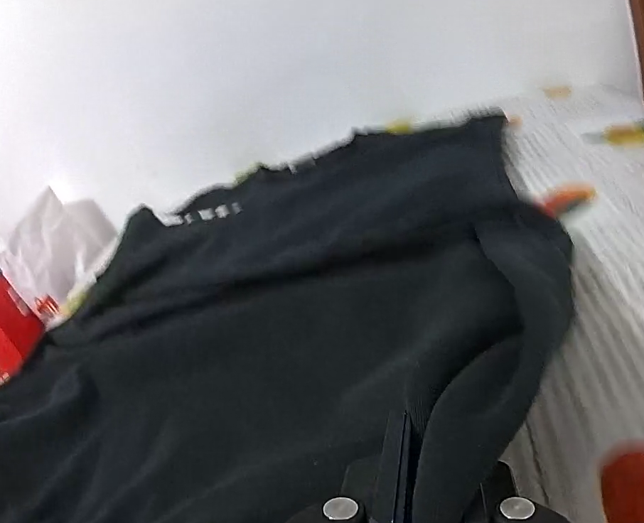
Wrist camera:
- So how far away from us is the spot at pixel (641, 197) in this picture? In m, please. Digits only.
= 0.27
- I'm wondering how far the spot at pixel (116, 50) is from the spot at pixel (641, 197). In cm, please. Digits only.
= 79
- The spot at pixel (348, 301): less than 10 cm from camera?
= No
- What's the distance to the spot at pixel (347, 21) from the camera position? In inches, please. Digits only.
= 23
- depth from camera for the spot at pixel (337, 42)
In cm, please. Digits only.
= 60
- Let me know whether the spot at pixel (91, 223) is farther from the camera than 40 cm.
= Yes
